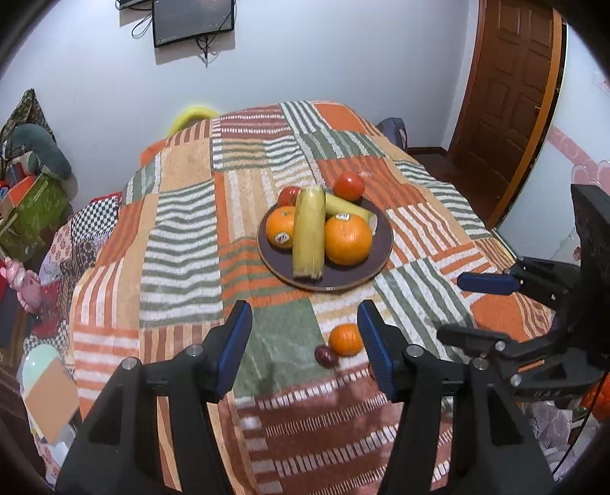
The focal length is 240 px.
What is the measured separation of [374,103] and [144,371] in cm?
176.4

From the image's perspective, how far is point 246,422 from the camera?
0.174 m

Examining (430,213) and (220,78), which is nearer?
(430,213)

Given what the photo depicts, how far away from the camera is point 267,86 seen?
42.25 inches

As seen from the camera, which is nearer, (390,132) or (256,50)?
(256,50)

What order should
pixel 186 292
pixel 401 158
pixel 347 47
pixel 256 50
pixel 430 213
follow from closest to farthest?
pixel 186 292 → pixel 430 213 → pixel 401 158 → pixel 256 50 → pixel 347 47

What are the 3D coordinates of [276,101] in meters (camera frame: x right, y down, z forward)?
(-0.168, -0.834, 1.163)

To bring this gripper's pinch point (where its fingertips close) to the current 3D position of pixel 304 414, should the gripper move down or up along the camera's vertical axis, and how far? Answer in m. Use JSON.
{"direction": "down", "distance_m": 0.127}

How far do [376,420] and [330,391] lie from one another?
57 mm

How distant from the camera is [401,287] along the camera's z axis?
0.925 ft

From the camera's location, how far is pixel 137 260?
0.276 meters

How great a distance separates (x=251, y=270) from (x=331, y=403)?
0.188 metres

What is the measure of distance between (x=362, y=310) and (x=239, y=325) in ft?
0.189

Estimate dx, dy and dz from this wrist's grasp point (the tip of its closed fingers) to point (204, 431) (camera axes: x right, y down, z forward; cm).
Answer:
(-2.6, 1.2, -8.9)

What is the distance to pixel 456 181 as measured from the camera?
5.477 ft

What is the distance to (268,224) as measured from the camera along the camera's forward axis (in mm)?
310

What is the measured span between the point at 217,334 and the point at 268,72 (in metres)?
1.359

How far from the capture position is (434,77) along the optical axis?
1.314 m

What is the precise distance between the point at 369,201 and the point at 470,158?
2.016m

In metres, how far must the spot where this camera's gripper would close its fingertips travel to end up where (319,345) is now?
0.117

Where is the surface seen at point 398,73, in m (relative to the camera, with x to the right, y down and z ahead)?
(0.656, -1.222, 1.229)

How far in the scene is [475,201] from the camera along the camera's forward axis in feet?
4.941

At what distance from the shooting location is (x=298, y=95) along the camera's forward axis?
1.181 meters

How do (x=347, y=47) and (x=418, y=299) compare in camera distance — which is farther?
(x=347, y=47)

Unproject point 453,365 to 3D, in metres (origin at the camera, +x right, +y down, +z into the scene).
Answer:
(0.055, 0.045, 0.066)

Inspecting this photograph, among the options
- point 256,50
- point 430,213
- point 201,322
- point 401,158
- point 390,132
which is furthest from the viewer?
point 390,132

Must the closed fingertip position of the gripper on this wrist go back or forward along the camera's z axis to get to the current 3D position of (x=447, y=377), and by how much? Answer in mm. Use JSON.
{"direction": "back", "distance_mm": 69}
